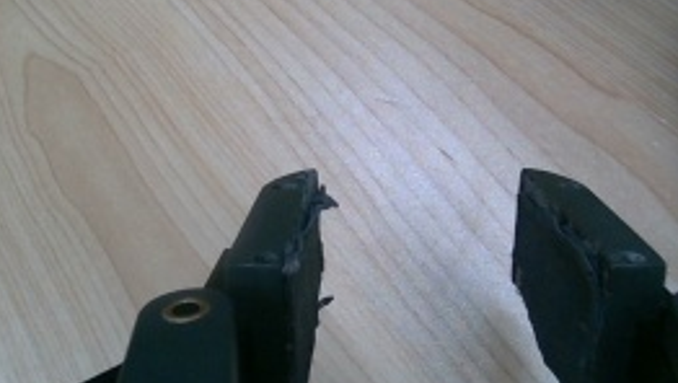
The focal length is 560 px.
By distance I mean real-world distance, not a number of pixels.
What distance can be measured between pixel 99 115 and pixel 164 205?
44 mm

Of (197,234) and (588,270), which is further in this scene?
(197,234)

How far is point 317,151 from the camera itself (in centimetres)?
16.4

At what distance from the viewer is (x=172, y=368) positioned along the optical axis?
0.062 meters

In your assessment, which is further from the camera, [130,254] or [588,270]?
[130,254]

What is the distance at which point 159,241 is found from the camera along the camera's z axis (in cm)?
16.1

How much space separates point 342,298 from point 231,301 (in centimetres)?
7.3

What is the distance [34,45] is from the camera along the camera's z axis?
0.677 feet

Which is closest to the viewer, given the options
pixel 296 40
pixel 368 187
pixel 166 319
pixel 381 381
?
pixel 166 319

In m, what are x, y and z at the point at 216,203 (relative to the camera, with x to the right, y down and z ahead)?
(-0.035, 0.003, 0.163)

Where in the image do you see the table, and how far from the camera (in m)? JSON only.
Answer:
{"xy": [84, 71], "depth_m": 0.196}

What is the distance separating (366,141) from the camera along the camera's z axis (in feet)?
0.532

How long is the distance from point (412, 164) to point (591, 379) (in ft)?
0.293

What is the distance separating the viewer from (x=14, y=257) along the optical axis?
169 millimetres

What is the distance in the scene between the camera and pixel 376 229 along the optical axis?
0.492 feet

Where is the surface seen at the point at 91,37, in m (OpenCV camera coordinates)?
(-0.087, -0.054, 0.203)

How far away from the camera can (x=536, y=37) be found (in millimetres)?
167
